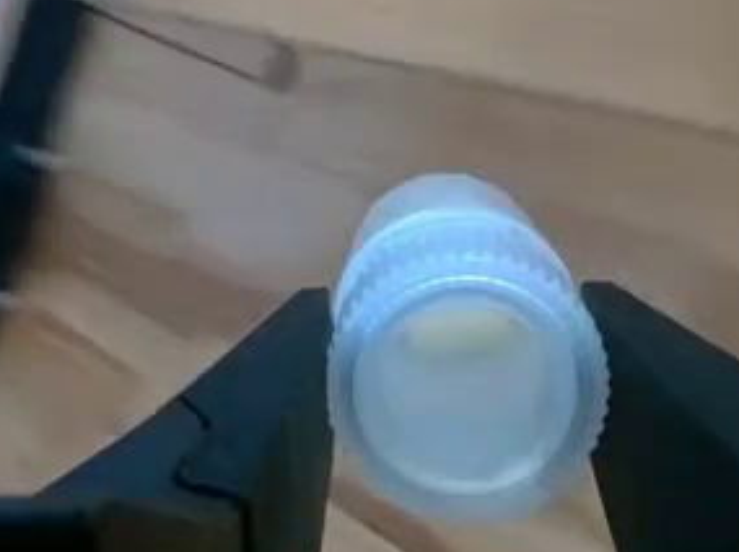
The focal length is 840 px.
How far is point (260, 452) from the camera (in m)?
0.065
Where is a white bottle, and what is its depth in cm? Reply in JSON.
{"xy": [460, 356], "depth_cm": 8.5}
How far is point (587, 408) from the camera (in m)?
0.086
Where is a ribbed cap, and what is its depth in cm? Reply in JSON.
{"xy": [470, 270], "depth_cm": 8.4}
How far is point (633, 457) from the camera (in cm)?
8.2
